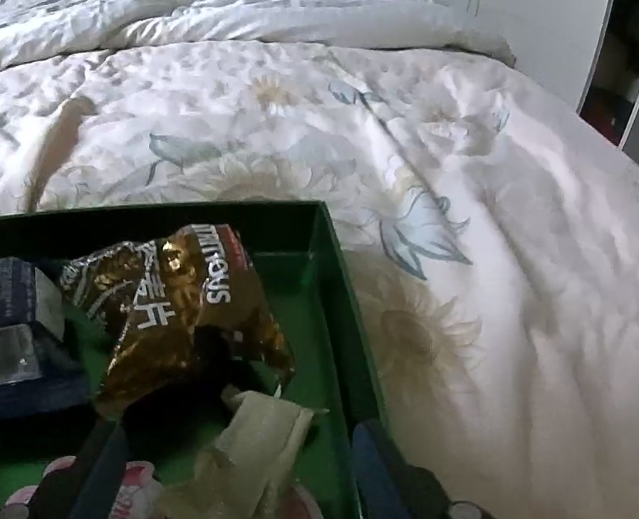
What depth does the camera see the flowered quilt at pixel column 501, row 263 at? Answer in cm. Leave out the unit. 21.3
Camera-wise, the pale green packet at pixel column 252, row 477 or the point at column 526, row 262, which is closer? pale green packet at pixel column 252, row 477
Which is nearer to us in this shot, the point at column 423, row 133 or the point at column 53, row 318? point at column 53, row 318
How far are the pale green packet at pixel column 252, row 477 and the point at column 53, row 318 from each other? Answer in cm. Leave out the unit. 9.6
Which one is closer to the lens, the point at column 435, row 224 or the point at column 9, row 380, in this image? point at column 9, row 380
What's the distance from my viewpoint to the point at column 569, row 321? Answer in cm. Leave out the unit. 21.4
